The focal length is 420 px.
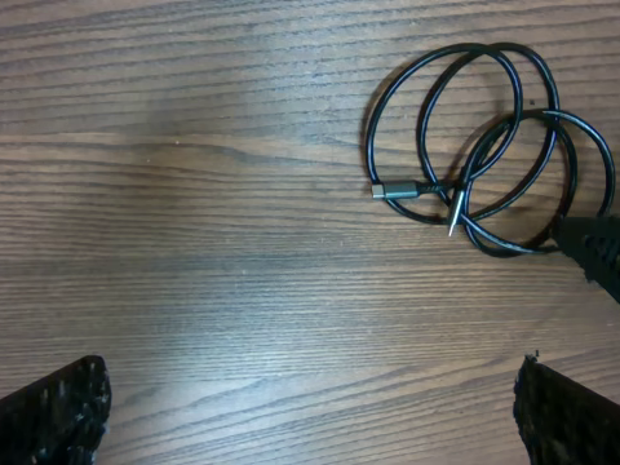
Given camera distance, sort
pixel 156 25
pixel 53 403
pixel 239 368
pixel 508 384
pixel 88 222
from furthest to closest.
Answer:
pixel 508 384
pixel 239 368
pixel 88 222
pixel 156 25
pixel 53 403

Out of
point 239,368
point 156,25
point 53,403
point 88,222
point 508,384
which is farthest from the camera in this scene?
point 508,384

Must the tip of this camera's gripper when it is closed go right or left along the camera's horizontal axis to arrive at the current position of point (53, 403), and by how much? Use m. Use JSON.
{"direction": "left", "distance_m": 0.047}

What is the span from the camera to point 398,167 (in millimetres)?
262

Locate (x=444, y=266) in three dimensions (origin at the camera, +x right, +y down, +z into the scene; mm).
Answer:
(93, 23, 286)

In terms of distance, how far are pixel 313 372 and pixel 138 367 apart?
116 millimetres

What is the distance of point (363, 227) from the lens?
0.270 metres

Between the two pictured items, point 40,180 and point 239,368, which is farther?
point 239,368

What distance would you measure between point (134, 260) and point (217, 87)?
113 millimetres

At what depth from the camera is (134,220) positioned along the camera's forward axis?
248 mm

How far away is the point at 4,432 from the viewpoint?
6.5 centimetres

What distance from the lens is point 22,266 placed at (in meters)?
0.246

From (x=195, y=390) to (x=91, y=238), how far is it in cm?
12.1

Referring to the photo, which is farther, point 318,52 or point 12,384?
point 12,384

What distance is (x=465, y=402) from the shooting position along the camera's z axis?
32.2cm

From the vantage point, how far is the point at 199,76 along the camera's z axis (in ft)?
0.760

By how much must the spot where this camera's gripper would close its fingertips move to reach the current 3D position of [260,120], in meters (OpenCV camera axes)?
(-0.029, -0.098, 0.147)

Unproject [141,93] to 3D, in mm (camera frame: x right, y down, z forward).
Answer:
(-92, -76, 230)

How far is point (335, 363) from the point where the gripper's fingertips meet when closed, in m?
0.208

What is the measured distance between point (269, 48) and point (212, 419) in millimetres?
244

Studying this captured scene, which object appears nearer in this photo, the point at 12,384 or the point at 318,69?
the point at 318,69

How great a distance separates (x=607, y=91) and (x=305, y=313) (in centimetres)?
24.6

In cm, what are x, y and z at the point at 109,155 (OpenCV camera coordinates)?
(-11.2, -4.3, 23.6)

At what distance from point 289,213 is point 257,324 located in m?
0.078

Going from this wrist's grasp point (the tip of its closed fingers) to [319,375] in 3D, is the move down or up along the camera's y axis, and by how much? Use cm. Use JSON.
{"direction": "down", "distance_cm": 6.7}

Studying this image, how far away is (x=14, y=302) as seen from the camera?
0.823 ft

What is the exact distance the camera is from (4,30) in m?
0.213
